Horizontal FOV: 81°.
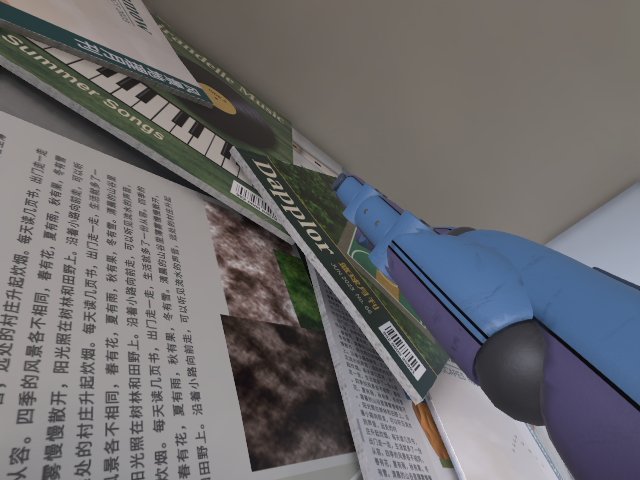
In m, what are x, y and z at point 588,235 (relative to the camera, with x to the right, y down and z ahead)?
(0.409, -0.007, 0.573)

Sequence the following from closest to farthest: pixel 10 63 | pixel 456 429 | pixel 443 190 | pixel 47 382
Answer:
1. pixel 47 382
2. pixel 10 63
3. pixel 456 429
4. pixel 443 190

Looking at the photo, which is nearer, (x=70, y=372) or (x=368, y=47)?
(x=70, y=372)

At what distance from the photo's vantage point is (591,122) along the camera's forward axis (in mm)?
515

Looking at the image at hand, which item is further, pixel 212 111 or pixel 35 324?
pixel 212 111

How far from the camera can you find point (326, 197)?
1.176 ft

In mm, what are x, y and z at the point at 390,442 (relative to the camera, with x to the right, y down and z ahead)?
(37, 108, 200)

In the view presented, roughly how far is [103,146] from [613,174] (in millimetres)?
656

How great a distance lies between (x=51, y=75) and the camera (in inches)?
8.08

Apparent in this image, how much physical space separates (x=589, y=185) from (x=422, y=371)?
497 millimetres

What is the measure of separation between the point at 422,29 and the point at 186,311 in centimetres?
43.9

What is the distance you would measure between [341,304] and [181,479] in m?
0.159

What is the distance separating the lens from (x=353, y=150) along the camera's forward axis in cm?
52.7

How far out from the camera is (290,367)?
192 mm

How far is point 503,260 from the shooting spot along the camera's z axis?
9.6cm

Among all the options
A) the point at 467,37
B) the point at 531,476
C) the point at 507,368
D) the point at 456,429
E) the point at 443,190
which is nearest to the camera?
the point at 507,368

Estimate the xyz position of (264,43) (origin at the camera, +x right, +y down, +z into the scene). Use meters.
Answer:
(-0.067, -0.237, 0.453)

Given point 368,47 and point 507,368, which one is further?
point 368,47

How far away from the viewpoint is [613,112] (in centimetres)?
50.8

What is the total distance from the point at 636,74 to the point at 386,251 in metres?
0.569

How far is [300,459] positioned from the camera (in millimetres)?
160

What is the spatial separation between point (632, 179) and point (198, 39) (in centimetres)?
64.0

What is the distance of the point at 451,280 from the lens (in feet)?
0.313
